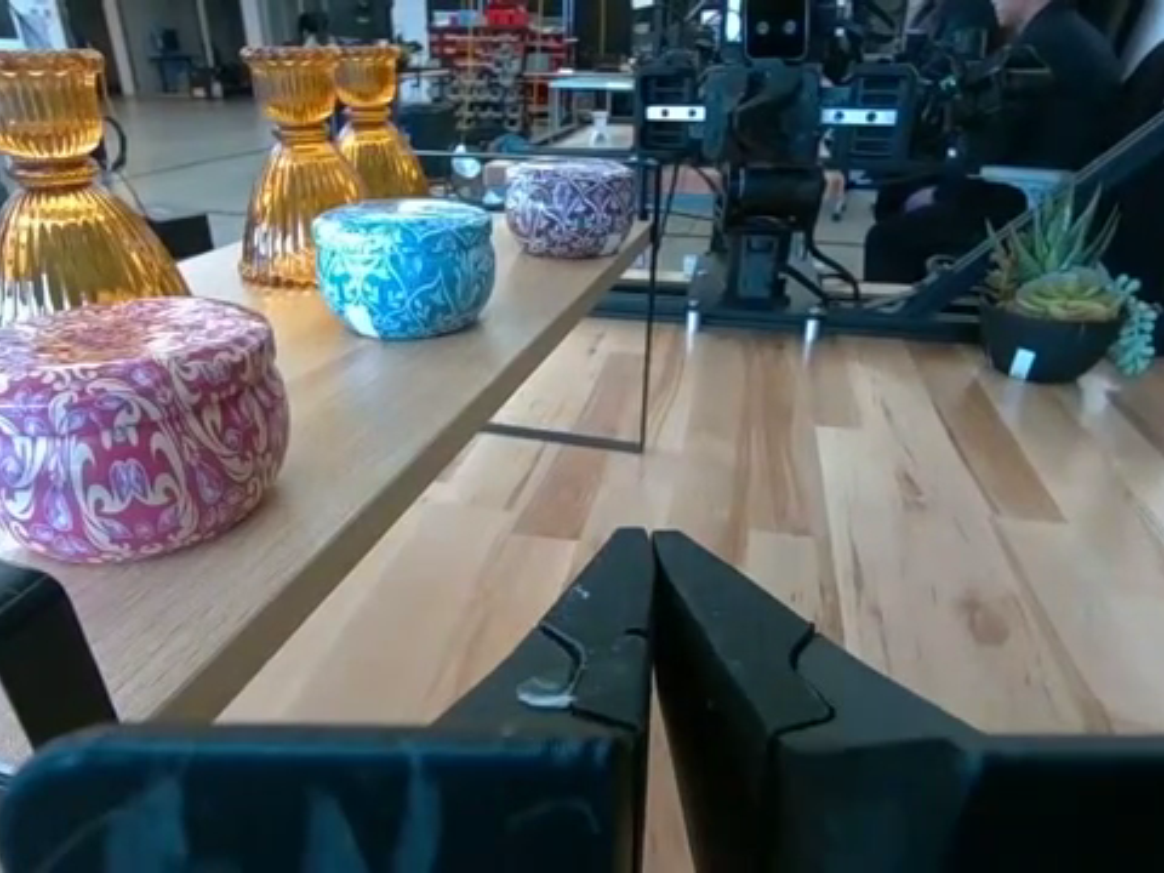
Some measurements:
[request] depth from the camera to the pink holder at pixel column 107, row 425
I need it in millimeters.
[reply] ~140 millimeters
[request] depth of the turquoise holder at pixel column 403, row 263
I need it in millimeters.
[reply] ~263 millimeters
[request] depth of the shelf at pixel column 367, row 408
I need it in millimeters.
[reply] ~230 millimeters
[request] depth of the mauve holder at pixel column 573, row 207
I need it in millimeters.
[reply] ~360 millimeters
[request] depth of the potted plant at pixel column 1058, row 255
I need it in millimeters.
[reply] ~615 millimeters
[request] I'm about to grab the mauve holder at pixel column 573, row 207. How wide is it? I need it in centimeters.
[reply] ~4.4 centimeters
